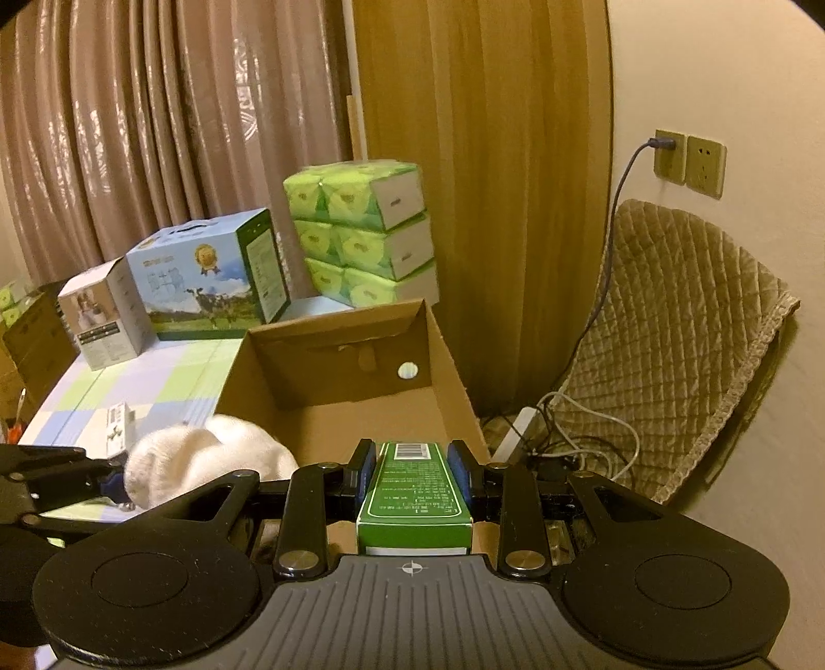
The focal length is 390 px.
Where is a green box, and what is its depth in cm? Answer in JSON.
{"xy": [413, 510], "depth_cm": 8.9}
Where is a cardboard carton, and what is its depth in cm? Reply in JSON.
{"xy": [101, 305], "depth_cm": 55.5}
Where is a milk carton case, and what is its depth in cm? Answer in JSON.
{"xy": [210, 278], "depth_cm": 58.3}
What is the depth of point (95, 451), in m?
0.44
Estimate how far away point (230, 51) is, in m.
0.98
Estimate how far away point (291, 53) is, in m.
1.06
